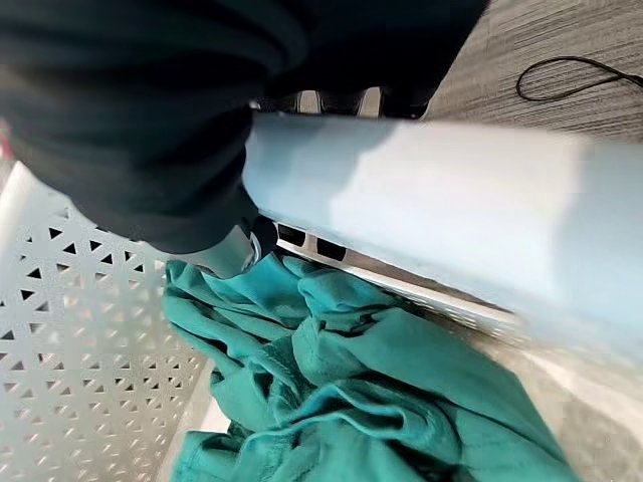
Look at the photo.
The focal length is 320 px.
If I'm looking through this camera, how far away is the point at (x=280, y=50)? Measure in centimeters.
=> The camera is 5.6 centimeters from the point at (x=280, y=50).
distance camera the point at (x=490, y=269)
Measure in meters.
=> It's about 0.065 meters away.
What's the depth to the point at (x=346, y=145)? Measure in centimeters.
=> It's about 7.9 centimeters away.
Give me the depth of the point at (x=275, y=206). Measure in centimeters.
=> I'd estimate 9.4 centimeters.
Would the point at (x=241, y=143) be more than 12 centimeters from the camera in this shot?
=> no
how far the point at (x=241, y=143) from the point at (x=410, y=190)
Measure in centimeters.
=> Looks like 3.8 centimeters.
